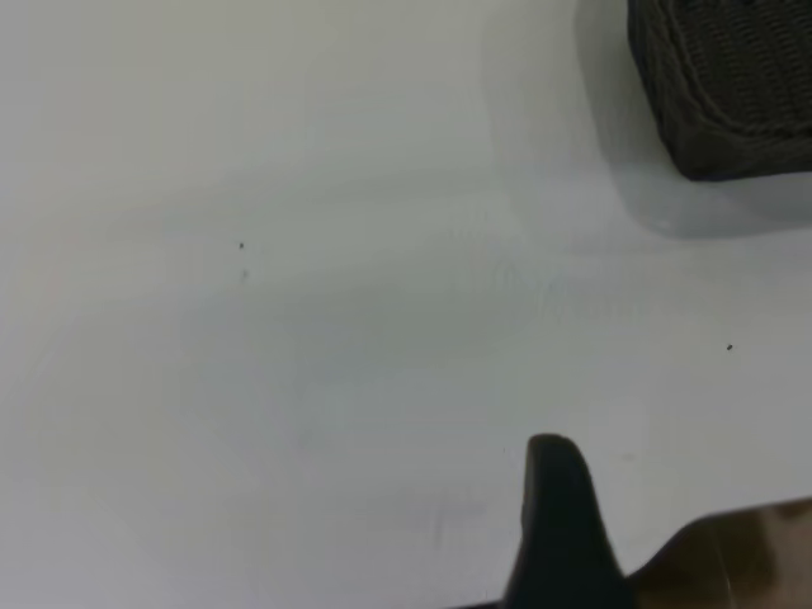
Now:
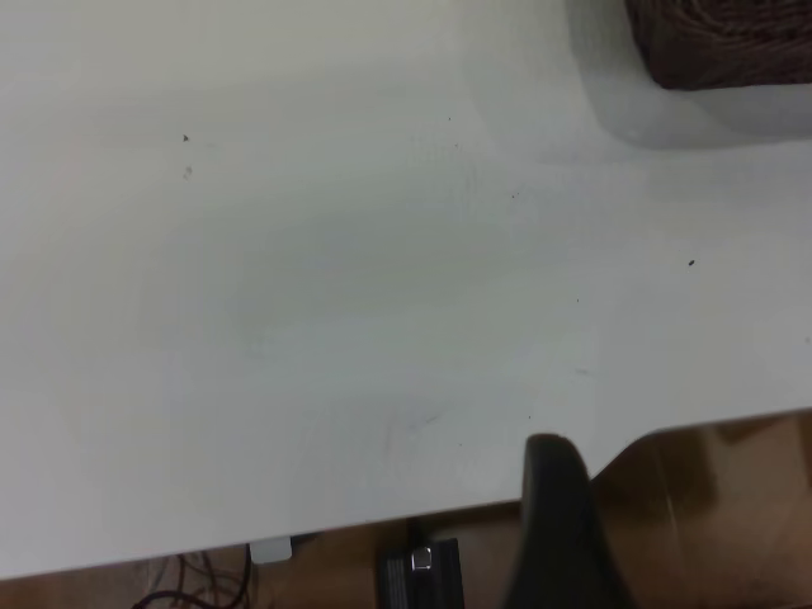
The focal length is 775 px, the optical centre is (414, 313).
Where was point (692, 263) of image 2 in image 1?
[729, 348]
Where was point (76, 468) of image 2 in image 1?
[136, 565]
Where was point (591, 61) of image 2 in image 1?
[619, 157]
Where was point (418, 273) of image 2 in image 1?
[459, 365]
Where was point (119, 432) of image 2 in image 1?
[177, 528]
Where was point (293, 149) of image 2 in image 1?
[338, 250]
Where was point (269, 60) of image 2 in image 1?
[315, 168]
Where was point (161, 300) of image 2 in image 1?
[216, 398]
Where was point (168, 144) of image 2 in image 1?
[222, 250]
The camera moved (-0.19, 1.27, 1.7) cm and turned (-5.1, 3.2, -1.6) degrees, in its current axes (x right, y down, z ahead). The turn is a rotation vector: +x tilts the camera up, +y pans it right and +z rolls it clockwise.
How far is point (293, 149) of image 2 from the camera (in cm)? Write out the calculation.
Same point in image 1: (338, 250)
Lens distortion: small
Without the rotation = (338, 250) rotated by (5.1, -3.2, 1.6) degrees = (296, 176)
Disparity in y = 176 - 149 = 27 px
Pixels from centre = 176 - 313 = -137 px
Depth = (focal length × move down - pixels from centre × move ahead) / disparity = (775 × 1.27 - (-137) × 1.7) / 27 = (984.25 - (-232.9)) / 27 = 1217.15 / 27 = 45.1 cm
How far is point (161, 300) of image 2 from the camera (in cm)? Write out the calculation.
Same point in image 1: (216, 398)
Lens distortion: small
Without the rotation = (216, 398) rotated by (5.1, -3.2, 1.6) degrees = (169, 323)
Disparity in y = 323 - 300 = 23 px
Pixels from centre = 323 - 313 = 10 px
Depth = (focal length × move down - pixels from centre × move ahead) / disparity = (775 × 1.27 - 10 × 1.7) / 23 = (984.25 - 17) / 23 = 967.25 / 23 = 42.1 cm
